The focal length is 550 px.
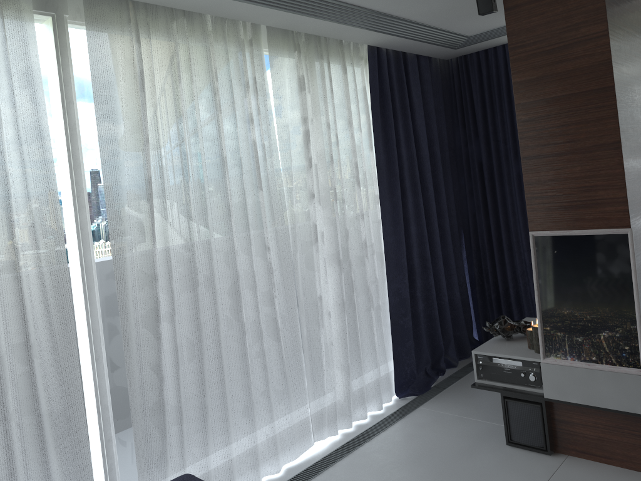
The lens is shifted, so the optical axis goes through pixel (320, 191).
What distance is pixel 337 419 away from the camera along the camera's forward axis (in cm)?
347

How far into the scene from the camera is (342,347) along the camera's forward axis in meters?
3.57

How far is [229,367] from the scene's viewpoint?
9.74 feet

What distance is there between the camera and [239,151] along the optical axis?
10.1 ft

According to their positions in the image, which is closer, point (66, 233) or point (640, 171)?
point (66, 233)

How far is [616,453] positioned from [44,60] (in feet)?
11.0

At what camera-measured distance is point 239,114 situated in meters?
3.14

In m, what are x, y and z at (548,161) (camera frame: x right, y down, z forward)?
(1.20, -0.16, 2.90)

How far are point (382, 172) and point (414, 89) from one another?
81 centimetres

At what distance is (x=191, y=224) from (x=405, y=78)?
235 centimetres

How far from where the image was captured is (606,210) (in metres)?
2.73

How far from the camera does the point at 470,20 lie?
3.63 meters

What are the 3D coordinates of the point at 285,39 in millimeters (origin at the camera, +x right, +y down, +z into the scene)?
(-221, -949, 3453)

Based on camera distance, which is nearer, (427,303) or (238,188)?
(238,188)

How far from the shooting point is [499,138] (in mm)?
4586

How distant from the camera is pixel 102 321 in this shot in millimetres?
2673

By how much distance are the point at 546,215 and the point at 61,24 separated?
8.46ft

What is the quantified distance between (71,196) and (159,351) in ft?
2.70

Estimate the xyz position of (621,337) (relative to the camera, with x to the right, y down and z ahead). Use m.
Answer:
(1.47, 0.72, 2.70)

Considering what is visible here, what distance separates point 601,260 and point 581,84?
88 cm

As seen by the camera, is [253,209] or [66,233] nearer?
[66,233]

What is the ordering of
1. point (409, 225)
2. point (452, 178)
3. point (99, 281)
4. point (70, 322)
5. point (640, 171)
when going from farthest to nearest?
point (452, 178)
point (409, 225)
point (640, 171)
point (99, 281)
point (70, 322)

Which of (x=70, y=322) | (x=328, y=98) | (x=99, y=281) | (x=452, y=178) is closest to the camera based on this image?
(x=70, y=322)
